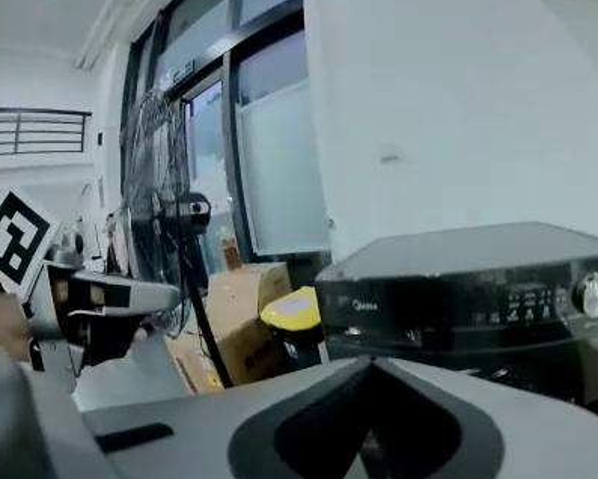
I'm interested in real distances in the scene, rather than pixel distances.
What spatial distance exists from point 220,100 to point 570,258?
255.6 cm

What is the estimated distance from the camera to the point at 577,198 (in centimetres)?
51.7

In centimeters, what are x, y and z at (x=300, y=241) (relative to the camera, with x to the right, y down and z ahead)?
(0.9, 1.7, 179.7)

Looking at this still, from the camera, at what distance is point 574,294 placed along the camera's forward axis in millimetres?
169

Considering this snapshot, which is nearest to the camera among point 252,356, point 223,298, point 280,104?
point 252,356

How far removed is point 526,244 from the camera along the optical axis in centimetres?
29.6

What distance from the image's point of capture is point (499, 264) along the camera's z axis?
0.25 meters

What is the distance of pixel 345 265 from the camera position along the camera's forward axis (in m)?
0.48

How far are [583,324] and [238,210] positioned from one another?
6.892 feet

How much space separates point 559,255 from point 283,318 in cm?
103.4

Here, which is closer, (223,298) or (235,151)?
(223,298)

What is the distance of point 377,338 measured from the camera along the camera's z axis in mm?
366

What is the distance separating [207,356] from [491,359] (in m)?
1.16

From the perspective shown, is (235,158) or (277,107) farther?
(235,158)

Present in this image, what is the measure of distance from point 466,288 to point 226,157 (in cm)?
209.6

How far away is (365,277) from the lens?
370 millimetres

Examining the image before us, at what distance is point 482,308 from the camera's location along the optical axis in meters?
0.25

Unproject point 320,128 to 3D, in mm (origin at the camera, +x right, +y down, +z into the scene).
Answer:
(87, -586, 1166)

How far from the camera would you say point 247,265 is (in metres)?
1.75

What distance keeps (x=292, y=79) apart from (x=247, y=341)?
1.85 meters

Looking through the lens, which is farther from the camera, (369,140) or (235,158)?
(235,158)

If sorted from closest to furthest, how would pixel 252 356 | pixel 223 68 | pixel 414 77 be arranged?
pixel 414 77, pixel 252 356, pixel 223 68

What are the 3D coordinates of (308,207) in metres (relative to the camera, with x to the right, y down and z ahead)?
(0.061, -0.237, 1.699)
